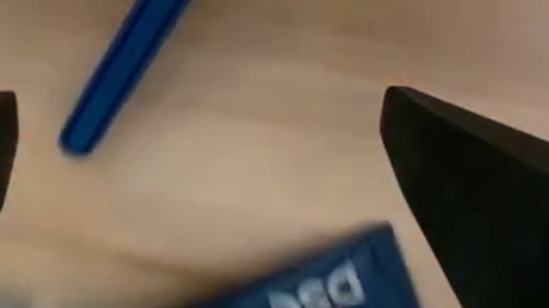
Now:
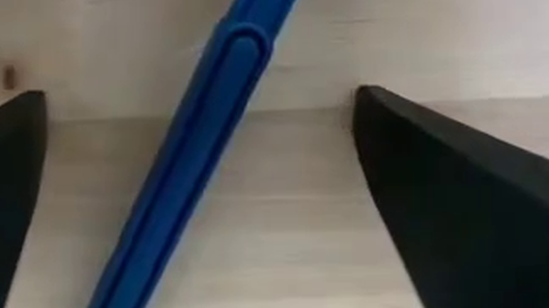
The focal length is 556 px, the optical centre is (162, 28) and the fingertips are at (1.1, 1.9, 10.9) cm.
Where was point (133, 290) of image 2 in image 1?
[117, 79]
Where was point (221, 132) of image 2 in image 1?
out of view
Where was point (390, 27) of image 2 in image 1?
out of view
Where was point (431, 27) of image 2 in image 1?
out of view
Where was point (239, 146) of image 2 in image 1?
out of view
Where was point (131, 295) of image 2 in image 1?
[116, 83]
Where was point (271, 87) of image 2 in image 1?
out of view
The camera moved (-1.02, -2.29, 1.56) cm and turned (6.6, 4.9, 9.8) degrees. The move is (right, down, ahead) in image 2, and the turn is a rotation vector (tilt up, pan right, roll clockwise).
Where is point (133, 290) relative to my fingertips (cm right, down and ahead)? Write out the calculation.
Same point in image 1: (117, 79)
Lens distortion: small
Corrected for the turn = (117, 79) rotated by (-6.6, -4.9, -9.8) degrees = (83, 156)
Disparity in y = 156 − 290 = -134 px
Pixels from centre = 156 − 28 = 128 px
Depth = (focal length × move down − pixels from centre × move ahead) / disparity = (556 × (-2.29) − 128 × 1.56) / (-134) = (-1273.24 − 199.68) / (-134) = -1472.92 / (-134) = 11.0 cm
Right of the camera = (x − centre x) × depth / focal length = (133 − 162) × 11.0 / 556 = -0.6 cm
Down from the camera = (y − centre y) × depth / focal length = (290 − 28) × 11.0 / 556 = 5.2 cm
Offset = (right, down, depth) − fingertips = (-0.6, 5.2, 11.0) − (1.1, 1.9, 10.9) = (-1.7, 3.3, 0.1) cm
Would the fingertips close on that exact spot? no
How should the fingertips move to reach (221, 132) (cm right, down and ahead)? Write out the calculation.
Same point in image 1: out of view, so can't triangulate
Estimated depth ≈ 9.5 cm
Right of the camera = (x − centre x) × depth / focal length = (221 − 162) × 9.5 / 556 = 1.0 cm
Down from the camera = (y − centre y) × depth / focal length = (132 − 28) × 9.5 / 556 = 1.8 cm
Offset = (right, down, depth) − fingertips = (1.0, 1.8, 9.5) − (1.1, 1.9, 10.9) = (-0.1, -0.1, -1.4) cm
Would the fingertips close on that exact spot? yes
